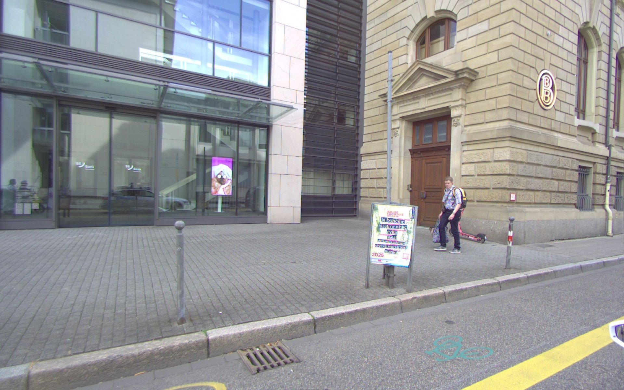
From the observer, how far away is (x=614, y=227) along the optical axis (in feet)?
44.1

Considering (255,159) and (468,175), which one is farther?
(255,159)

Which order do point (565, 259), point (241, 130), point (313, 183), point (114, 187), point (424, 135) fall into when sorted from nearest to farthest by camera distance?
1. point (565, 259)
2. point (114, 187)
3. point (424, 135)
4. point (313, 183)
5. point (241, 130)

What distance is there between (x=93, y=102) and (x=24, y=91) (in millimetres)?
1469

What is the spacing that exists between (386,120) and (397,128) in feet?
26.2

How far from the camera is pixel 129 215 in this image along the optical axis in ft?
31.1

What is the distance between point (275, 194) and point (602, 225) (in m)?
12.9

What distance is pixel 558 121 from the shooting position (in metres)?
11.0

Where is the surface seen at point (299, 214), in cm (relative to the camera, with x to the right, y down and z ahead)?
(-60, 64, 1299)

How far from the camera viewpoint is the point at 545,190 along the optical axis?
34.7ft

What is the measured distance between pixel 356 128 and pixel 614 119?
11.8m

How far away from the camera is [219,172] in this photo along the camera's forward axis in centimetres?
3066

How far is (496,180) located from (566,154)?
4.11 metres

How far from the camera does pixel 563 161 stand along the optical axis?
11.1 m

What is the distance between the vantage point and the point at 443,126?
1165 cm

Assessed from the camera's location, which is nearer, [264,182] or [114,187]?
[114,187]

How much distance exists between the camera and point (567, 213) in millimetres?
11217

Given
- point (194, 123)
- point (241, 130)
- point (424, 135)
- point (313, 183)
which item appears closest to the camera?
point (424, 135)

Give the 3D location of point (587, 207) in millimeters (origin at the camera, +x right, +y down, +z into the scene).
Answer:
(10473, 367, 12274)

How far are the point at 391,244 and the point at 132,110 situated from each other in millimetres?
8576

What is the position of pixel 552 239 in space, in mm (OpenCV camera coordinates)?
(7702, 1295, 10356)

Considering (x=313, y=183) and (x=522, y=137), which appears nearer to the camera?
(x=522, y=137)

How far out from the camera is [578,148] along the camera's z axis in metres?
11.5
